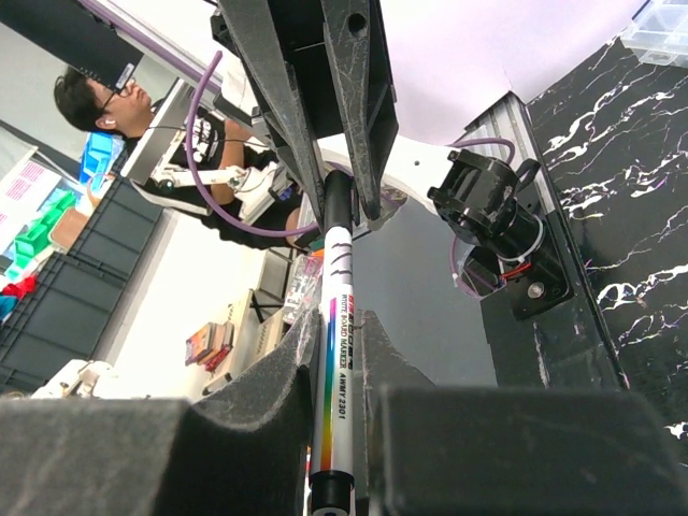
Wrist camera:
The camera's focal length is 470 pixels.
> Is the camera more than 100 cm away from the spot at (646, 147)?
no
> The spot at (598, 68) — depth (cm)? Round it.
60
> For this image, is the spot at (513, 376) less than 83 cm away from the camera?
yes
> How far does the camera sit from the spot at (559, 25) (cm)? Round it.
66
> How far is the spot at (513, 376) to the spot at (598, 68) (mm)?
429
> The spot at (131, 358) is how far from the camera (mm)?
2185
